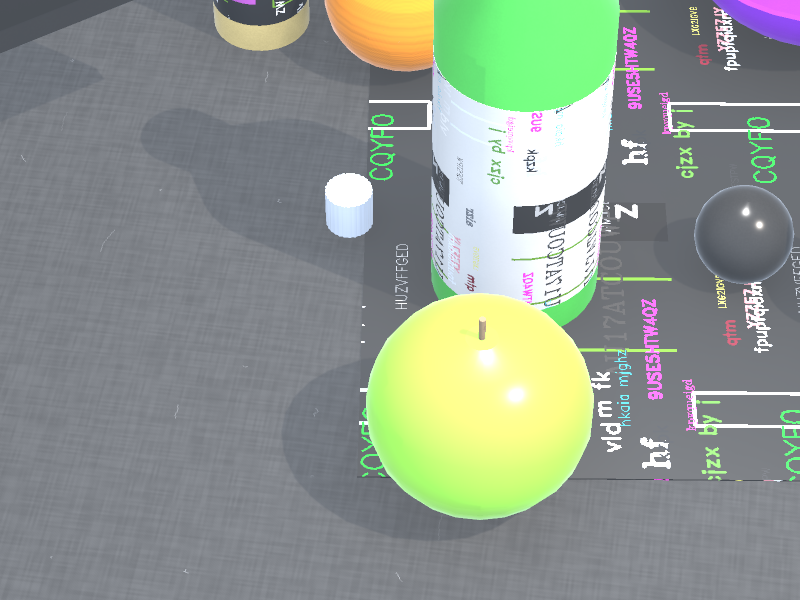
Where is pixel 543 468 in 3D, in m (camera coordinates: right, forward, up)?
(0.051, 0.874, -0.060)

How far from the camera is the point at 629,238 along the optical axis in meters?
1.011

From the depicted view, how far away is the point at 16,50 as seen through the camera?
1.089 meters

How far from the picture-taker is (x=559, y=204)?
0.923 meters

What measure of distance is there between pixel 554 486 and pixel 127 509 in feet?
0.533

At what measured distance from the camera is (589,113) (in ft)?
2.940

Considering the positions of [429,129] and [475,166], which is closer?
[475,166]

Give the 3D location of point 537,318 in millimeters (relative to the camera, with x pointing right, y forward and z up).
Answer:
(50, 889, -7)

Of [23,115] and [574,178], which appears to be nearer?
[574,178]

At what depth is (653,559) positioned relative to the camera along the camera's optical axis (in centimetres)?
90.5

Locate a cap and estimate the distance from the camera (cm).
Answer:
(349, 205), 99.9 cm

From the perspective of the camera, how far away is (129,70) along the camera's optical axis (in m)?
1.080

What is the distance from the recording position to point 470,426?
86.3 cm

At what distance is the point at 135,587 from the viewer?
89.8cm

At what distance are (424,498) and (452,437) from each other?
0.034 m

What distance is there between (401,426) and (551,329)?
0.216 ft

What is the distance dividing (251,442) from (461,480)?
107 mm

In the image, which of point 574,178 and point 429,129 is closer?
point 574,178
